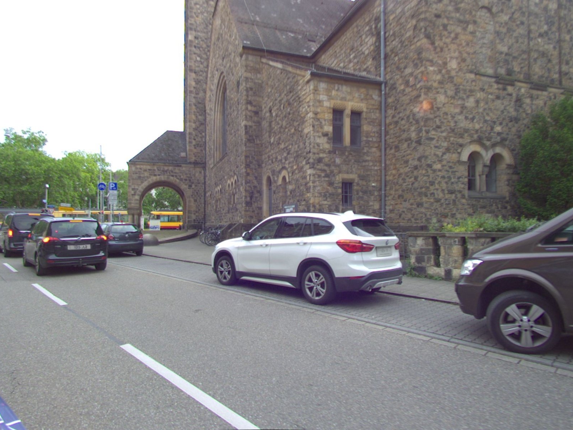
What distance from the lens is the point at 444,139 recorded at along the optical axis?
12831 millimetres

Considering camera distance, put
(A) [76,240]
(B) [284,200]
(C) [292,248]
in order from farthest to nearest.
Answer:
(B) [284,200] → (A) [76,240] → (C) [292,248]

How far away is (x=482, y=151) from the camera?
13448mm

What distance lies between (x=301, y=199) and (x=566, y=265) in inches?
435

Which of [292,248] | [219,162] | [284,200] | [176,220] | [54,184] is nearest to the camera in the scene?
[292,248]

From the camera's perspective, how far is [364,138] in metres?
14.5

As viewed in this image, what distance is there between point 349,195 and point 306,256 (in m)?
10.4

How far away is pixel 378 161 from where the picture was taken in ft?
48.0

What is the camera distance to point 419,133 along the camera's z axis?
41.7 feet

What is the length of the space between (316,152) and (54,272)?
949cm

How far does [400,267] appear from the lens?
6521 mm

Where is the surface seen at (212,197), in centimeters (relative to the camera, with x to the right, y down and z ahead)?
(-623, -143, 2989)

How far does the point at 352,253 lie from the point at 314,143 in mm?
8522

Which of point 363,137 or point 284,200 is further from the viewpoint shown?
point 284,200

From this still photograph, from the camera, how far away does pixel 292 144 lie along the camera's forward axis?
15.6 metres

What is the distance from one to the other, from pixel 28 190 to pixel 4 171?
213 inches

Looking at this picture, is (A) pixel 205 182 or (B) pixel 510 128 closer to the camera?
(B) pixel 510 128

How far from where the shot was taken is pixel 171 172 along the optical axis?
33.4 meters

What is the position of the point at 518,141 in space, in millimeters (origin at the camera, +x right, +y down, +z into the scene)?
(8782, -2710, 14037)

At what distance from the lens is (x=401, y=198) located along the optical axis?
1362cm

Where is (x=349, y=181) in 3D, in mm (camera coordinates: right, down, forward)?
(2484, -1290, 14218)

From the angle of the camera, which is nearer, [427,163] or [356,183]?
[427,163]

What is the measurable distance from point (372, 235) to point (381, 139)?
9.78m
